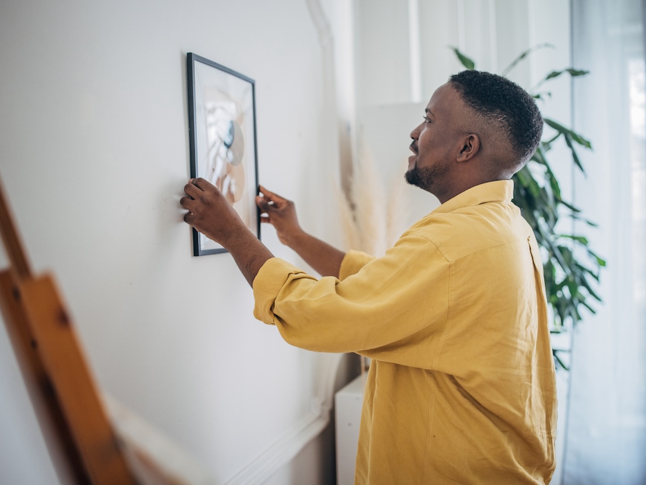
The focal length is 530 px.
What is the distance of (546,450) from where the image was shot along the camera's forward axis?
125 cm

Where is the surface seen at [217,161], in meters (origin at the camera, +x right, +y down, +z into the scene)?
(-0.28, -0.21, 1.42)

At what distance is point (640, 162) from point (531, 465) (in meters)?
1.67

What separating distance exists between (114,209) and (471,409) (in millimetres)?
856

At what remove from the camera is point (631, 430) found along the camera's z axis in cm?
232

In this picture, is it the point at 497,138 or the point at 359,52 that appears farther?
the point at 359,52

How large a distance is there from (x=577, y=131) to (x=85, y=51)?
2113 millimetres

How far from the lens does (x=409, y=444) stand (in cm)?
118

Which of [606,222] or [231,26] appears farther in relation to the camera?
[606,222]

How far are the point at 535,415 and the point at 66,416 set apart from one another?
3.49 feet

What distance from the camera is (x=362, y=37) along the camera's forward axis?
8.96ft

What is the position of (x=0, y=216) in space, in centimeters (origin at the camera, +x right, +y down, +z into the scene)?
(-26, -2, 43)

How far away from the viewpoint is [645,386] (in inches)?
90.1

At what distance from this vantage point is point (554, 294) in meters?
2.09

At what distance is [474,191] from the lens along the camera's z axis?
1228 millimetres

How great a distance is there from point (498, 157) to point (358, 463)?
843 mm

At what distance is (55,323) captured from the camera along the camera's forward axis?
0.43 metres

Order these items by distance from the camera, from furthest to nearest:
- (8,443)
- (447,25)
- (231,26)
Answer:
(447,25) → (231,26) → (8,443)

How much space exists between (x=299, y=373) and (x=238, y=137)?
2.92 ft

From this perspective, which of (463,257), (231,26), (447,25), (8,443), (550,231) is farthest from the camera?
(447,25)

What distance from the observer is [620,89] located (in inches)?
91.6

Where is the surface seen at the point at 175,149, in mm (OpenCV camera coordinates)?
(-351, -221, 1282)

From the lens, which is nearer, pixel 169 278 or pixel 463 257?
pixel 463 257
